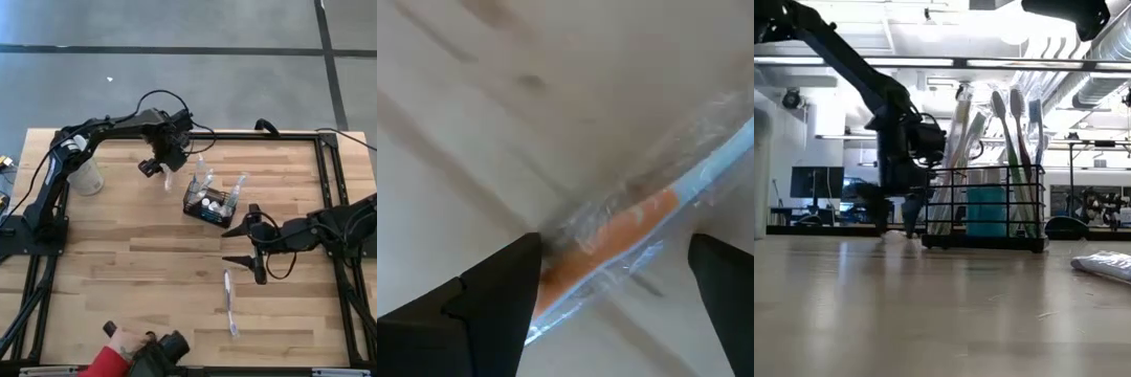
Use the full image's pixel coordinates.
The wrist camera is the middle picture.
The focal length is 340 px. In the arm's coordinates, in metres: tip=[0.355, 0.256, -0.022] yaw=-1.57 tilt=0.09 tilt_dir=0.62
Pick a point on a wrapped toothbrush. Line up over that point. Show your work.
Wrapped toothbrush: at (681, 199)
Spot straight below the gripper: (629, 250)
Error right in the picture ≈ 0.015 m
Error up in the picture ≈ 0.018 m
Picture right, in the arm's axes = (cos(yaw), sin(yaw)) = (cos(-1.57), sin(-1.57)) = (0.001, -1.000)
Picture up, in the arm's axes = (-sin(yaw), cos(yaw)) = (1.000, 0.001)
Move = error right × picture right + error up × picture up = 0.015 × (0.001, -1.000) + 0.018 × (1.000, 0.001) = (0.018, -0.015) m
Target = tip + move = (0.355, 0.256) + (0.018, -0.015) = (0.373, 0.241) m
Length of the move = √(0.018² + (-0.015)²) = 0.023 m
Lined up already (within 0.02 m)? 0.023 ≥ 0.02, so no
